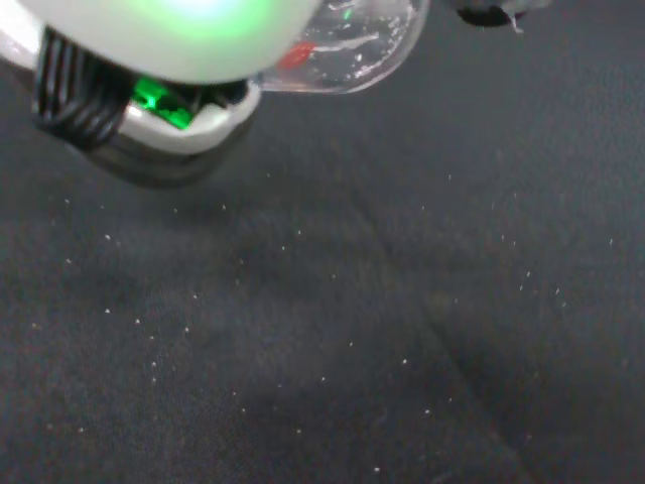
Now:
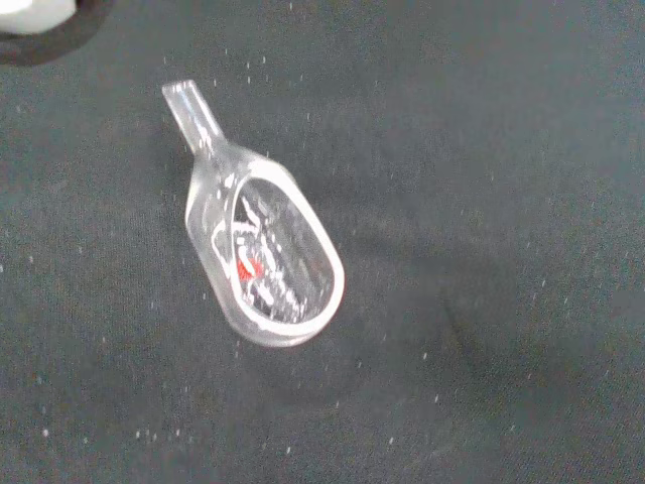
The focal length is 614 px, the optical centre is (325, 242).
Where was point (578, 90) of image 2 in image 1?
[520, 96]
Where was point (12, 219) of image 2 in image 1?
out of view
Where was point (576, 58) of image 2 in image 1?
[512, 71]
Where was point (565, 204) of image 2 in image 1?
[531, 198]
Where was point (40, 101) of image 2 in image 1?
out of view
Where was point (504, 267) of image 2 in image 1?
[478, 264]
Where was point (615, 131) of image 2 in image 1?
[565, 131]
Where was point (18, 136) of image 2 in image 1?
out of view
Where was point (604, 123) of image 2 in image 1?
[552, 125]
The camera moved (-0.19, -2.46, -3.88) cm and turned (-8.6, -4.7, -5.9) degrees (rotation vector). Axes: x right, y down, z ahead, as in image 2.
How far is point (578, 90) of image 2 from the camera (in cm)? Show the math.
Same point in image 1: (520, 96)
Lens distortion: small
Corrected for the turn = (520, 96) rotated by (8.6, 4.7, 5.9) degrees = (608, 14)
Parallax in y = 14 - 90 = -76 px
Pixels from centre = 14 - 242 = -228 px
Depth = (focal length · move down - pixels from centre · move ahead) / parallax = (614 · (-2.46) - (-228) · (-3.88)) / (-76) = (-1510.44 - 884.64) / (-76) = -2395.08 / (-76) = 31.5 cm
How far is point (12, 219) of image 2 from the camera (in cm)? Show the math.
Same point in image 1: out of view, so can't triangulate
Estimated depth ≈ 17.9 cm
